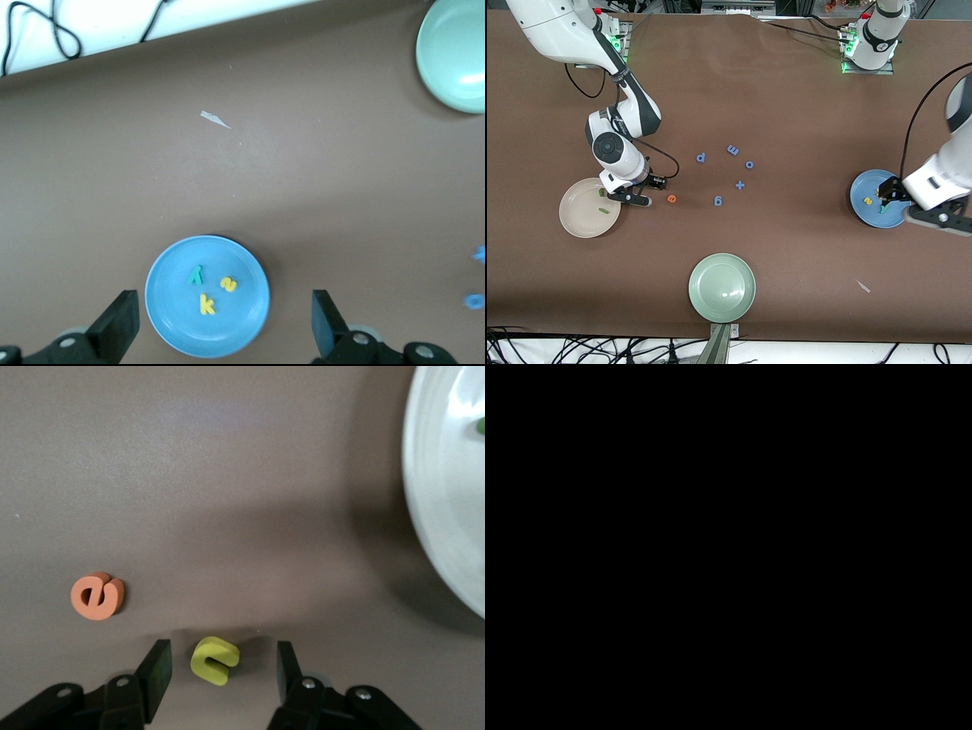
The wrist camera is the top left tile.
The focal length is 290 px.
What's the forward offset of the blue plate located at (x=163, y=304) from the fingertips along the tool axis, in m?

0.30m

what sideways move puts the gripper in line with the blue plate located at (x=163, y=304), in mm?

122mm to the left

